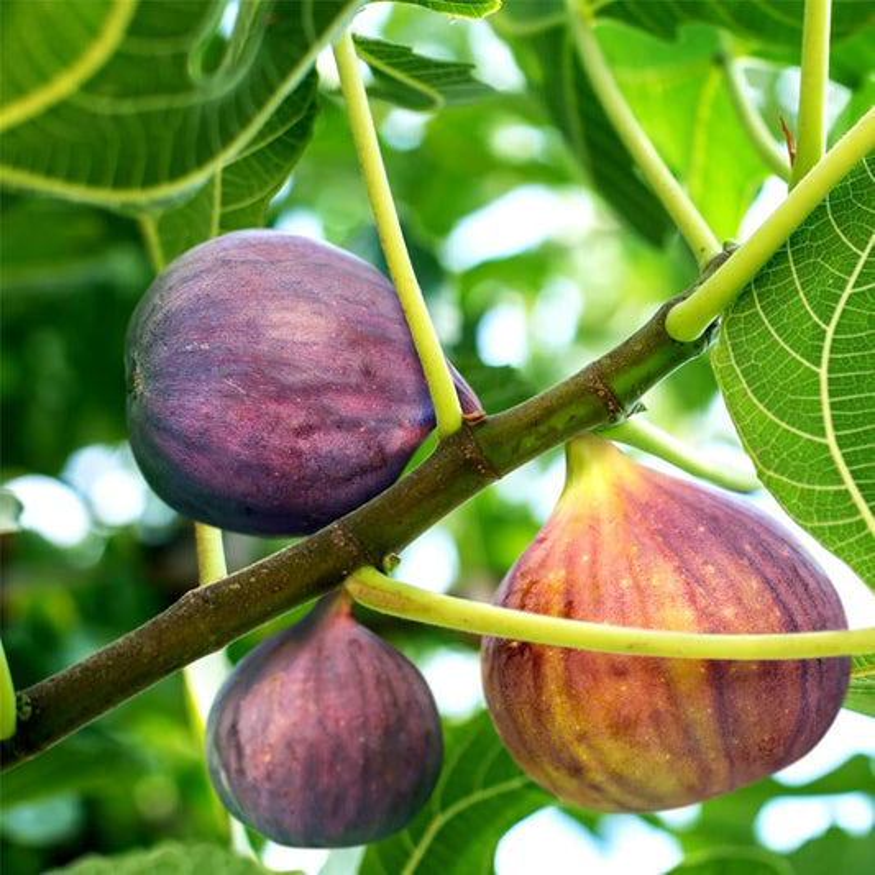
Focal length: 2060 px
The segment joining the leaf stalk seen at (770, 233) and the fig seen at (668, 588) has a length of 51 mm.
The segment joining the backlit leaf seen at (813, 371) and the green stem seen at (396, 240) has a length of 62 mm.
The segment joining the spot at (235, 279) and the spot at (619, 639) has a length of 78 mm.
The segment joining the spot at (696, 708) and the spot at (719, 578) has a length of 18 mm.
